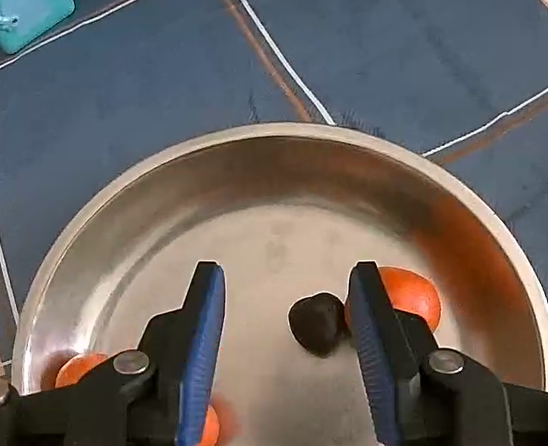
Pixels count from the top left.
(1) Is the surface at 10,98 set back farther from the camera than the surface at 518,415?
Solution: Yep.
(2) Distance of the surface at 111,310 from the lens? Reply in plain English.
Solution: In this image, the depth of the surface at 111,310 is roughly 221 mm.
(3) Is the surface at 314,325 at less than 100 mm from the camera?
Solution: Nope.
(4) Please give distance of the surface at 536,136 from the surface at 518,415. Reply in plain English.
Solution: The Euclidean distance from the surface at 536,136 to the surface at 518,415 measures 204 mm.
(5) If I'm looking through this camera, how far away is the surface at 19,355? Reply in plain English.
Solution: The range from the camera to the surface at 19,355 is 189 mm.
(6) the surface at 536,136 further than 320 mm from cam
Solution: Nope.
(7) What's the distance to the surface at 372,310 from the camera position? Reply in plain English.
Solution: From the viewpoint of this photo, the surface at 372,310 is 97 mm away.
